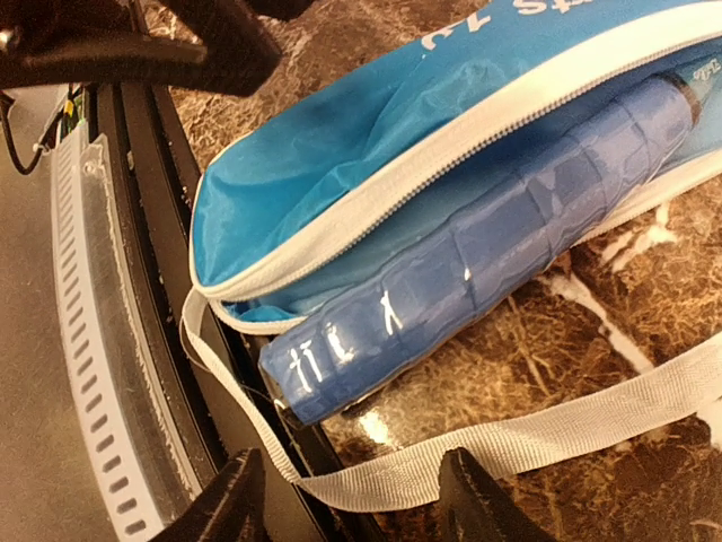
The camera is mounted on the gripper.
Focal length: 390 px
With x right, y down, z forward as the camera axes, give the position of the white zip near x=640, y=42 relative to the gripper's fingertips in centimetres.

[7.7, -11.3, -2.4]

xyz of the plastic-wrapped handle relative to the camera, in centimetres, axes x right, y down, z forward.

[0.6, 1.4, 9.4]

